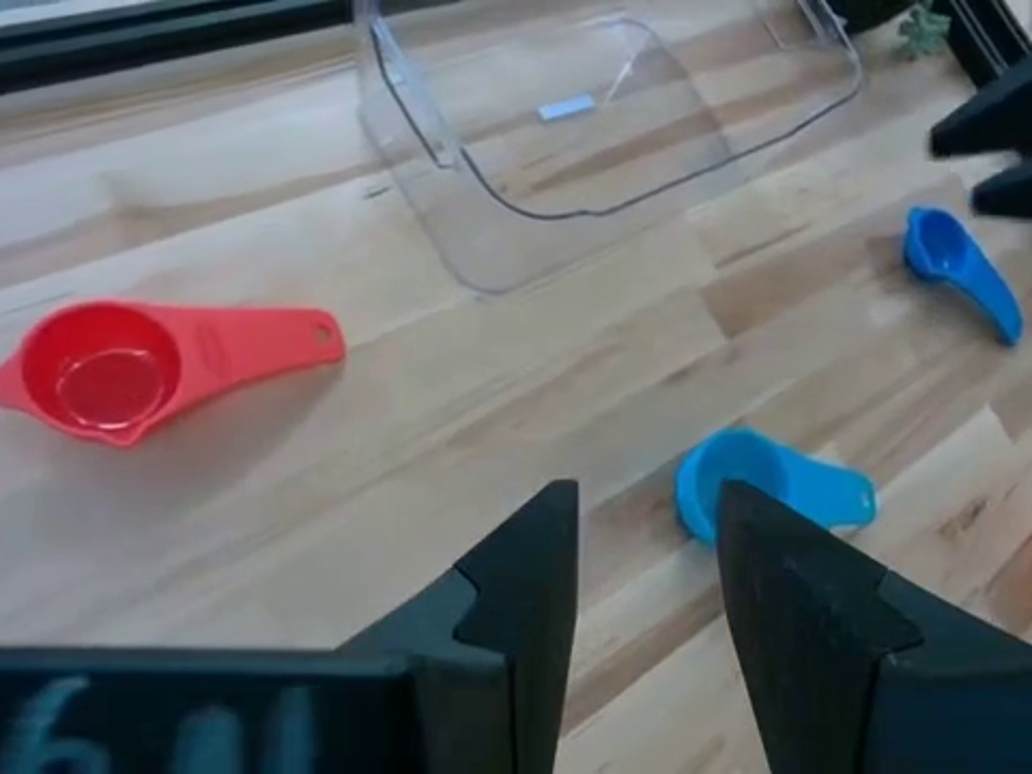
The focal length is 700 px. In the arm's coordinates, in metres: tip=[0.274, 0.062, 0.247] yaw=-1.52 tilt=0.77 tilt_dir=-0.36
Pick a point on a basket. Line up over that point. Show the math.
Basket: pixel (570, 108)
Spot straight below the gripper: (426, 600)
Error right in the image ≈ 0.067 m
Error up in the image ≈ 0.307 m
Image right, in the arm's axes = (cos(yaw), sin(yaw)) = (cos(-1.52), sin(-1.52)) = (0.051, -0.999)
Image up, in the arm's axes = (-sin(yaw), cos(yaw)) = (0.999, 0.051)
Move = error right · image right + error up · image up = 0.067 · (0.051, -0.999) + 0.307 · (0.999, 0.051) = (0.310, -0.051) m
Target = tip + move = (0.274, 0.062) + (0.310, -0.051) = (0.584, 0.011) m
Distance to move = √(0.310² + (-0.051)²) = 0.314 m
Lined up to begin with (within 0.02 m)? 0.314 ≥ 0.02, so no
